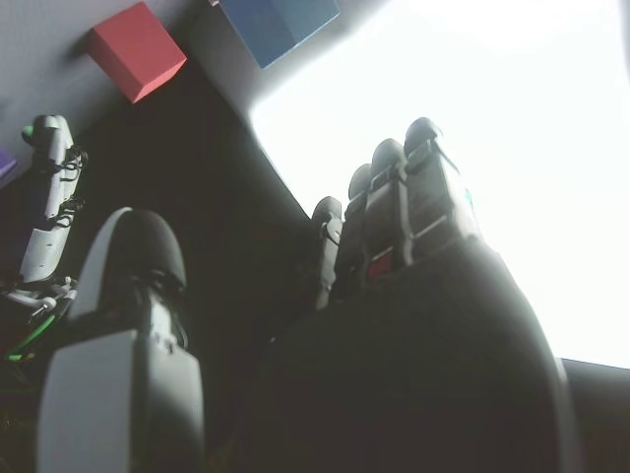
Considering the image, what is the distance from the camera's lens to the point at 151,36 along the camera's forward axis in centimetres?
34.1

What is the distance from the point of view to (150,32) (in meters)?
0.340
